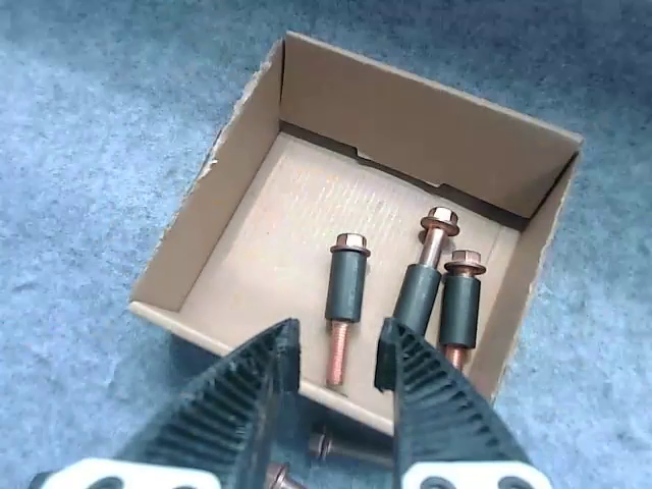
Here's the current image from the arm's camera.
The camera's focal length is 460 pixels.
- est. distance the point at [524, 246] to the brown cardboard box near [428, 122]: 0.078 meters
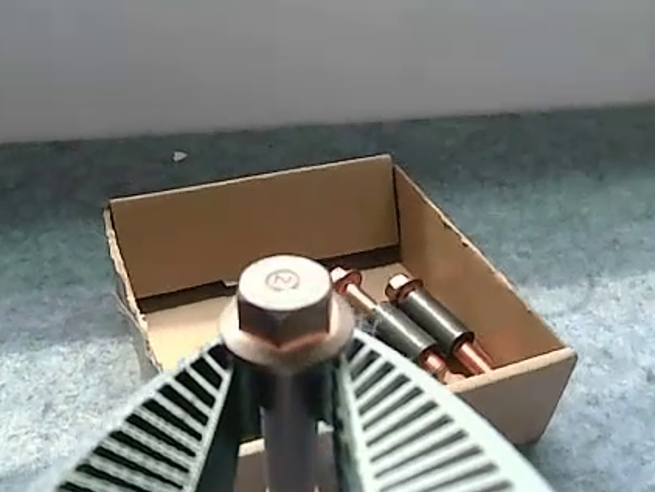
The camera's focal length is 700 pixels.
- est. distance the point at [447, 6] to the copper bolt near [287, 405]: 0.427 meters
